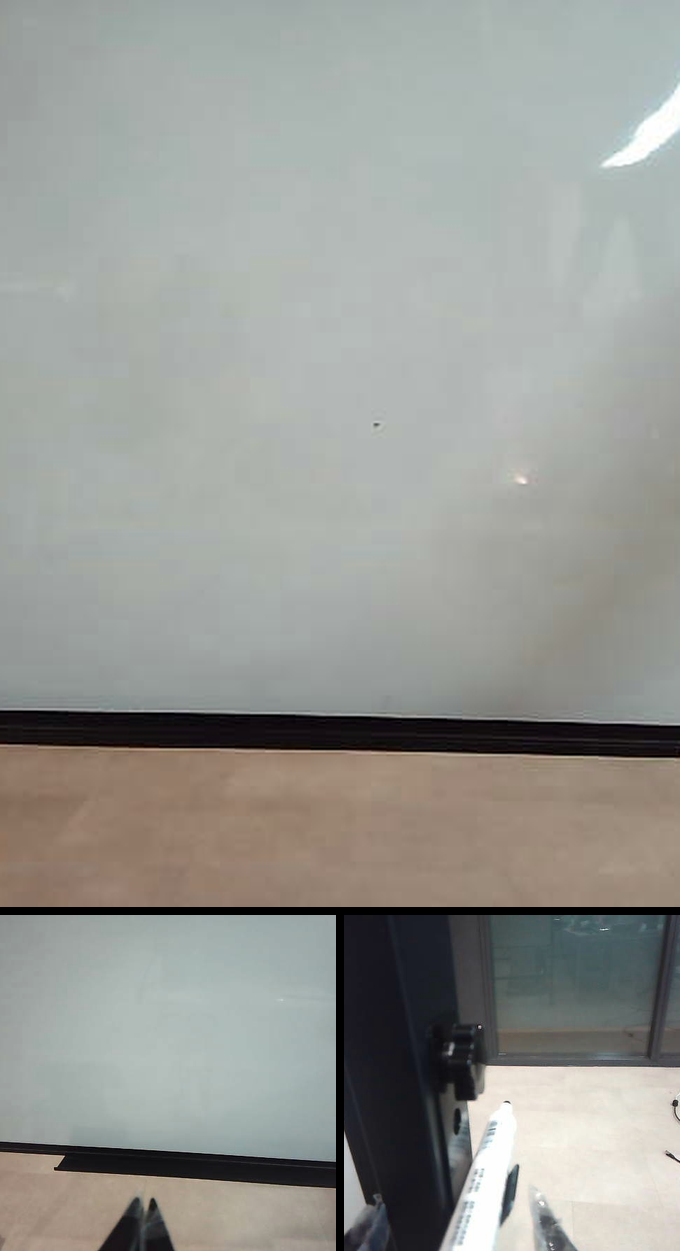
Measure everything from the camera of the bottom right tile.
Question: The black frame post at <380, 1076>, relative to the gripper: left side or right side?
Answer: left

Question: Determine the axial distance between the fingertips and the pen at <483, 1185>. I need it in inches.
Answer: 0.7 in

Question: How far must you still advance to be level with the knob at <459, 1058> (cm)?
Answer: 1.8 cm

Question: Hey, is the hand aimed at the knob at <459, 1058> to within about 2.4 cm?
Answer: no

